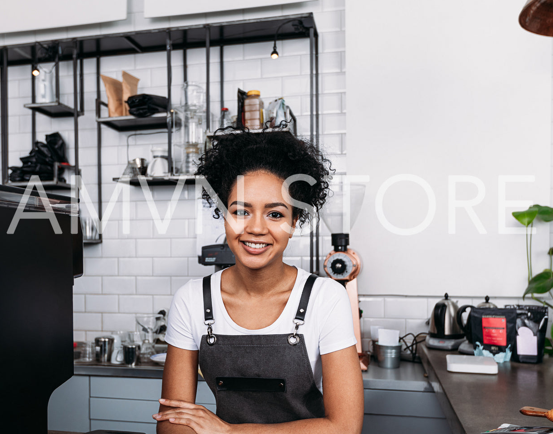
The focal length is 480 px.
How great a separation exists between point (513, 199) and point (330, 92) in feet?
3.92

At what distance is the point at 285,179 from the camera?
4.79 ft

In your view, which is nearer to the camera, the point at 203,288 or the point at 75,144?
the point at 203,288

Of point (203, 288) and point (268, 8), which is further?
point (268, 8)

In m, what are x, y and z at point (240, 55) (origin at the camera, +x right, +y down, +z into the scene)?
(-0.22, -1.01, 3.00)

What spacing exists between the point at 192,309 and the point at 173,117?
165cm

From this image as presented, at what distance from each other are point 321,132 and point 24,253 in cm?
224

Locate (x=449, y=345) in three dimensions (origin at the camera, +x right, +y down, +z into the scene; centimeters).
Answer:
(83, 62, 230)

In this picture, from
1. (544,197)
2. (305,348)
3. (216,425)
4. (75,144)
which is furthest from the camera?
(75,144)

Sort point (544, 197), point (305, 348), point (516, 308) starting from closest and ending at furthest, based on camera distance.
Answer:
point (305, 348) → point (516, 308) → point (544, 197)

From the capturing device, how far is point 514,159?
2593mm

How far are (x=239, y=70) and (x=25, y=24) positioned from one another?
151 centimetres

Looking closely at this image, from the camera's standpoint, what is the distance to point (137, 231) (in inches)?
123

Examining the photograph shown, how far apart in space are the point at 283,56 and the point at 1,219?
2.42 m

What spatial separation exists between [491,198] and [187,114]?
5.86 ft

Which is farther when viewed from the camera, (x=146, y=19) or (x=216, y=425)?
(x=146, y=19)

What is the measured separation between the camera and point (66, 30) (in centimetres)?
327

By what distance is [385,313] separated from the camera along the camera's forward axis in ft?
8.99

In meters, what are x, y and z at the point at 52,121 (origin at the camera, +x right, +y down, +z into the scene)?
(-1.51, -0.64, 3.25)

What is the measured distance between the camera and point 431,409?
6.91 ft

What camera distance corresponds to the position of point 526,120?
258 centimetres

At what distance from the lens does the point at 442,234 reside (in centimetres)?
267

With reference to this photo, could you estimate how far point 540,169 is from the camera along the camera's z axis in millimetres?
2563
